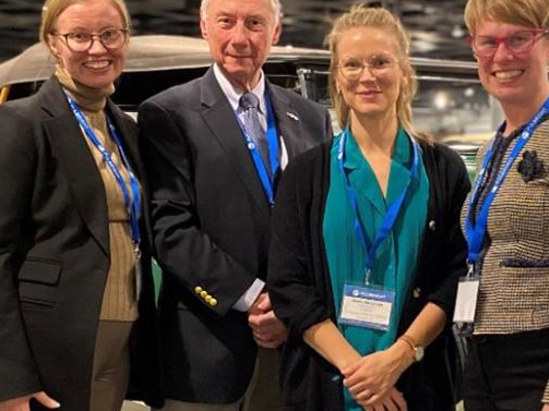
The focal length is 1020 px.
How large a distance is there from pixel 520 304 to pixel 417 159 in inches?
15.0

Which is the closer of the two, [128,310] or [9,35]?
[128,310]

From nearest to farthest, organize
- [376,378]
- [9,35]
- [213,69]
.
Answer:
[376,378] → [213,69] → [9,35]

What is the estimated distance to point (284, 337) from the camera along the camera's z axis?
212cm

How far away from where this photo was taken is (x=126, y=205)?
2125 millimetres

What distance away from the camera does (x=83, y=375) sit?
203 centimetres

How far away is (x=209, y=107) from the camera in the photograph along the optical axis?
219cm

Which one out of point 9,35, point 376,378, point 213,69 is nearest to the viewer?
point 376,378

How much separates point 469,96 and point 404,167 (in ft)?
7.91

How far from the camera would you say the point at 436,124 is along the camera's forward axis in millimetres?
4128

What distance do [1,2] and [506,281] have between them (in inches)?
510

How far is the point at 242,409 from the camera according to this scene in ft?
7.31

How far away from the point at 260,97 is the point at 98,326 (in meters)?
0.60

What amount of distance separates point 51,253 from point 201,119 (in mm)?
419

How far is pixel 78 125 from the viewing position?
2.06m

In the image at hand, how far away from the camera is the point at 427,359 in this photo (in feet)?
6.53

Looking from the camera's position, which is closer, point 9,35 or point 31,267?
point 31,267

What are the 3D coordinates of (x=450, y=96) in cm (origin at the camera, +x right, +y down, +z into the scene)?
(72, -45, 416)

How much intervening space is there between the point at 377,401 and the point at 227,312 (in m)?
0.37

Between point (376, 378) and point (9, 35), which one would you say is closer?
point (376, 378)

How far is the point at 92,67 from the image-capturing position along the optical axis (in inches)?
81.9

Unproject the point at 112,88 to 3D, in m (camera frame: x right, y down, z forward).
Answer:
(-0.34, -0.25, 2.20)

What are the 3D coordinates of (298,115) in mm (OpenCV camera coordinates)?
(56, -207, 2337)
